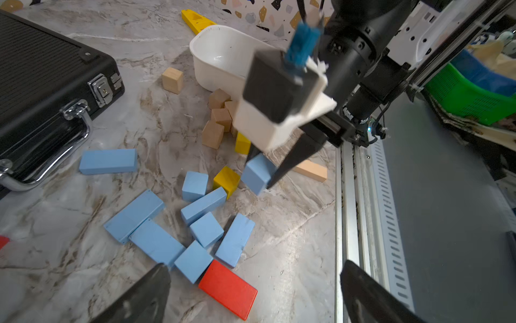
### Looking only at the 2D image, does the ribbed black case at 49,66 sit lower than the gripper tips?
No.

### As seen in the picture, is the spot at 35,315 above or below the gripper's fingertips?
The spot at 35,315 appears below the gripper's fingertips in the picture.

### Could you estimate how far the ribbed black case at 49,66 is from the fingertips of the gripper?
Around 0.351 m, I'd say.

